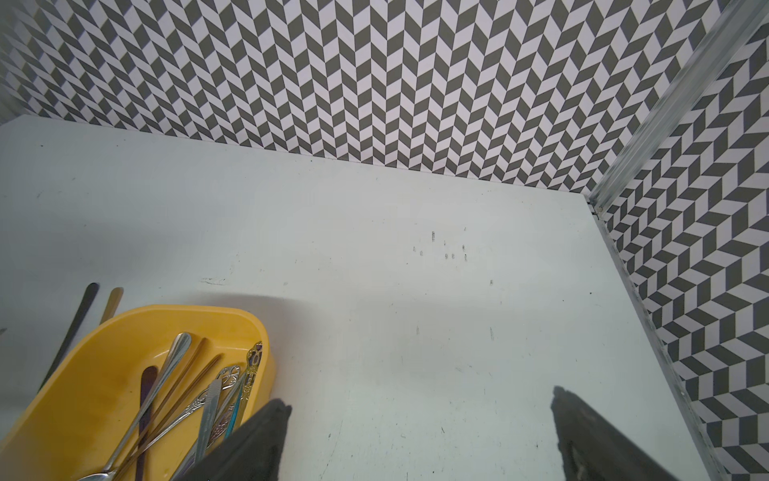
Taken left-right from the claw, the storage box @ (124, 321) is located 10.6 inches left.
To be level with the storage box @ (124, 321), the gripper must still advance 5.5 inches.
